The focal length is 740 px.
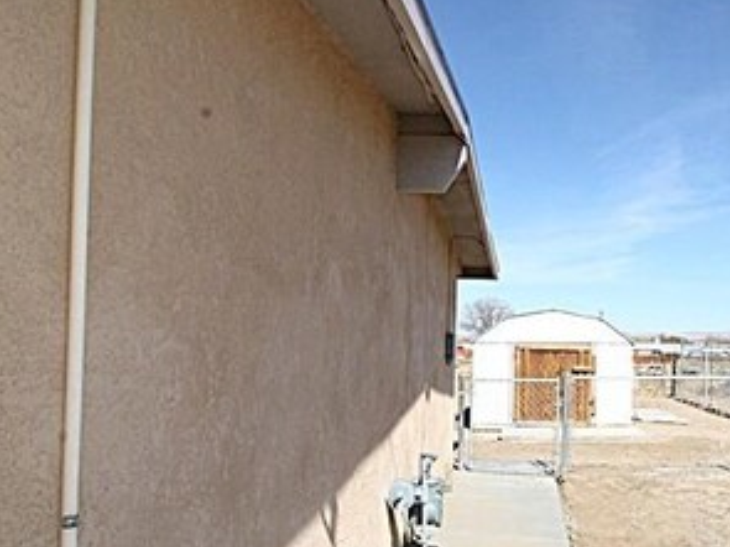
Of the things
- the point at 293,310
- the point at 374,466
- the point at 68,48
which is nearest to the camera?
the point at 68,48

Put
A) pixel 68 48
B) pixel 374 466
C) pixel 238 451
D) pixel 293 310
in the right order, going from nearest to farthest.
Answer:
1. pixel 68 48
2. pixel 238 451
3. pixel 293 310
4. pixel 374 466

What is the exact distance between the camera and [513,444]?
15671 millimetres

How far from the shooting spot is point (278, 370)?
2.81 meters

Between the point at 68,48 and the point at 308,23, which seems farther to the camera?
the point at 308,23

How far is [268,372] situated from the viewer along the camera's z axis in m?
2.71

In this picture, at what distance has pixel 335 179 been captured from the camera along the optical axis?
3.54m

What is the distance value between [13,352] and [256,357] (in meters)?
1.16

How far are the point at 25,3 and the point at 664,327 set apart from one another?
2659 inches

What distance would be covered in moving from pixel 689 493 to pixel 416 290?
16.9 ft

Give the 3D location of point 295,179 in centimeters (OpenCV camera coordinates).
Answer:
(-24, -35, 300)

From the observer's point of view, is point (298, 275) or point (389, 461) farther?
point (389, 461)

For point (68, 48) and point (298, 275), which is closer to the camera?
point (68, 48)

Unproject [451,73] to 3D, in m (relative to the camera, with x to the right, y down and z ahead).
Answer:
(0.47, -1.03, 3.95)

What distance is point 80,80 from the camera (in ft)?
5.42

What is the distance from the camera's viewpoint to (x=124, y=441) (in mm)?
1792

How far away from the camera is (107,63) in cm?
178

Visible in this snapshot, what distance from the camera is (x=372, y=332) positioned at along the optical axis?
4.49 meters

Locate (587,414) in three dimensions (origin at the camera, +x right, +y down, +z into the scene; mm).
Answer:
(5747, 3644, 18186)

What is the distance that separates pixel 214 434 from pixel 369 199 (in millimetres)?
2226

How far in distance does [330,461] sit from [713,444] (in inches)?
547

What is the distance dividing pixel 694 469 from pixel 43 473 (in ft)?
37.2

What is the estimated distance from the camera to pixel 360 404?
418 centimetres
